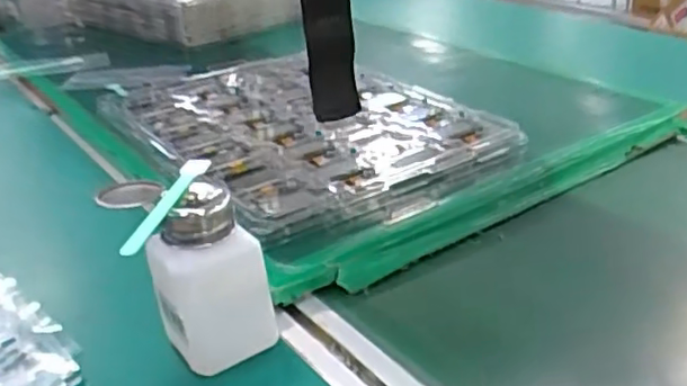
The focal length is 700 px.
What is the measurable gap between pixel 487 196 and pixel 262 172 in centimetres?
18.4

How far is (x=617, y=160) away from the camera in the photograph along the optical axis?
608 mm

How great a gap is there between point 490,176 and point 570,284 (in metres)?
0.138

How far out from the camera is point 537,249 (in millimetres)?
495

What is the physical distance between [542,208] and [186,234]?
11.80 inches

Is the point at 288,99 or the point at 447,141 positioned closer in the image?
the point at 447,141

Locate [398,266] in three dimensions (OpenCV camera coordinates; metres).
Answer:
(0.039, 0.051, 0.486)

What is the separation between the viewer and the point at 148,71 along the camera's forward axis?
34.67 inches

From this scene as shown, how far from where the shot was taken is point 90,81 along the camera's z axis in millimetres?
866

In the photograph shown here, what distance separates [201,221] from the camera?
0.372 m

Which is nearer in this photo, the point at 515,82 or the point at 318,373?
the point at 318,373

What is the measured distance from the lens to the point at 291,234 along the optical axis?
500 mm

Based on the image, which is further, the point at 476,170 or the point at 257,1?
the point at 257,1

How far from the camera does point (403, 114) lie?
67.3cm

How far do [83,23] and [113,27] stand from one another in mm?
85

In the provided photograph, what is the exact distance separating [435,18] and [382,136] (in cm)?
65.8

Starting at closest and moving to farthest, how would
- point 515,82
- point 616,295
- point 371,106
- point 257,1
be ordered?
point 616,295
point 371,106
point 515,82
point 257,1

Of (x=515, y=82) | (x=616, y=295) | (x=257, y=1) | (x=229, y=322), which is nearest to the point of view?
(x=229, y=322)

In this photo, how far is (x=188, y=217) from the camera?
1.207ft

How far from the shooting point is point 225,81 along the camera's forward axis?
795mm

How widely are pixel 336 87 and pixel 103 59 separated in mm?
704

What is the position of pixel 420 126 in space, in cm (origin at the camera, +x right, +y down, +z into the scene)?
(7.2, -6.1, 64.3)

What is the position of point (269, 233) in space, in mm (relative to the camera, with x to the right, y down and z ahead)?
(-51, 29, 494)
